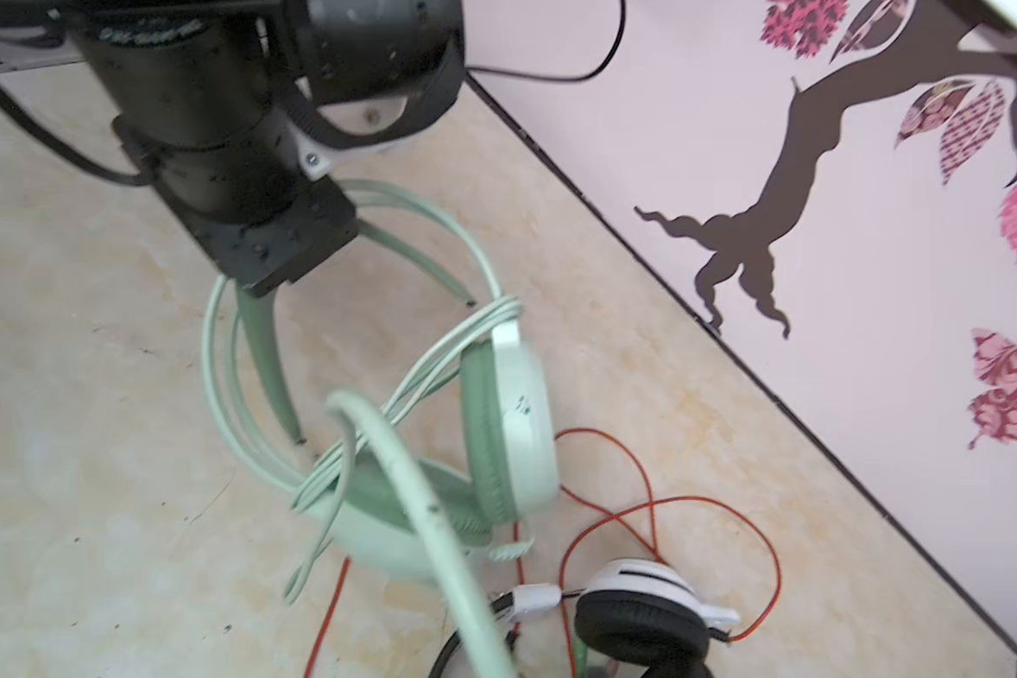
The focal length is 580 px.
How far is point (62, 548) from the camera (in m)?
0.362
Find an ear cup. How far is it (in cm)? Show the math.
Pixel: (636, 627)
Edges: (574, 620), (708, 637)
Apparent size = √((708 − 574)² + (637 − 620)²) = 135 px
True size ≈ 9.6 cm
Depth = focal length × true size / apparent size = 580 × 9.6 / 135 = 41.2 cm
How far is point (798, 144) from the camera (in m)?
0.646
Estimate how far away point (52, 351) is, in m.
0.416
